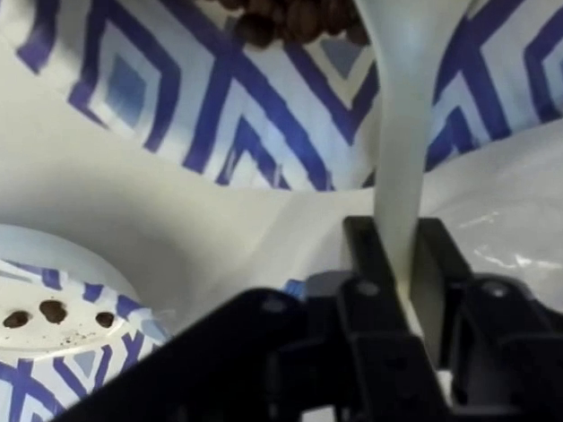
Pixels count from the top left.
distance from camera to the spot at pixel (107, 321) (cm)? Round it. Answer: 29 cm.
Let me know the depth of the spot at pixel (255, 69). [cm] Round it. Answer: 17 cm.
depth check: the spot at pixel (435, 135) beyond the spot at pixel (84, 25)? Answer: Yep.
